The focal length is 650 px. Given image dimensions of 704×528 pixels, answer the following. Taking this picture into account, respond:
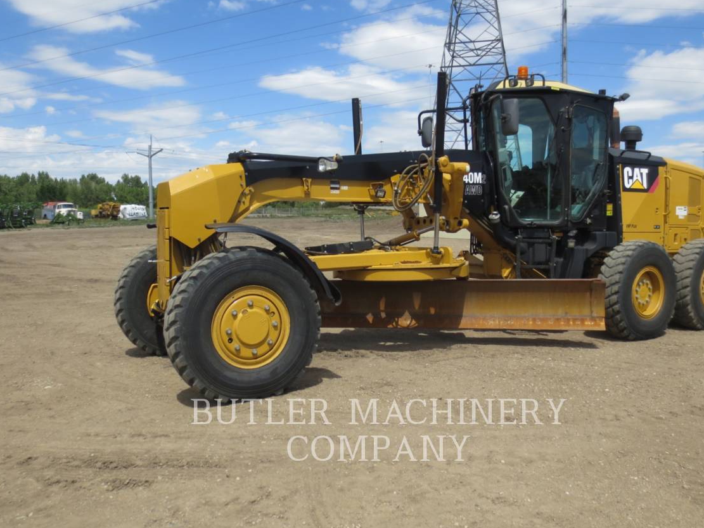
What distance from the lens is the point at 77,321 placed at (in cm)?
869

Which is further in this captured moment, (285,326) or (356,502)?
(285,326)

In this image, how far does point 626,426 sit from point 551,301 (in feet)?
8.39

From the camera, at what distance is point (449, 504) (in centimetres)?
329

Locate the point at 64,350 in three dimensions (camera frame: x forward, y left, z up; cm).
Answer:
(683, 299, -90)

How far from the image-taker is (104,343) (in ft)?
23.4

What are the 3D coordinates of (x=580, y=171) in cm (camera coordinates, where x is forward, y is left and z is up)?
(762, -269, 109)

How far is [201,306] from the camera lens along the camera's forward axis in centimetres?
461

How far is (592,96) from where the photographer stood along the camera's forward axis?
25.0 feet

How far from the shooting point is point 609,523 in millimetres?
3093

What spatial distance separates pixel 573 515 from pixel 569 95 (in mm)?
5456

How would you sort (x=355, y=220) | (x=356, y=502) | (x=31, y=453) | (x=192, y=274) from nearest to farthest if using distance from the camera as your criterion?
(x=356, y=502), (x=31, y=453), (x=192, y=274), (x=355, y=220)

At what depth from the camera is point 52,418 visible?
4619 millimetres

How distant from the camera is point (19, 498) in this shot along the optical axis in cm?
338

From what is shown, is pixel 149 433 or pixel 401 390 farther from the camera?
pixel 401 390

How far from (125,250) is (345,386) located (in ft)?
60.2

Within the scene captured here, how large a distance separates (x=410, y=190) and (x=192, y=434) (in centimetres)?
343

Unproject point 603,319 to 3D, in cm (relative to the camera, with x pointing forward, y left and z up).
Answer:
(689, -267, -59)

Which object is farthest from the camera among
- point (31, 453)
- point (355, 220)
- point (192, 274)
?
point (355, 220)

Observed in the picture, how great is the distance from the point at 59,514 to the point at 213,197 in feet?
9.57

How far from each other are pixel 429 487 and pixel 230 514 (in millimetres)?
1045

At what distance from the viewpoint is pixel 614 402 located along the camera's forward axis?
193 inches

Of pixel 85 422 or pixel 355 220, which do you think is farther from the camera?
pixel 355 220
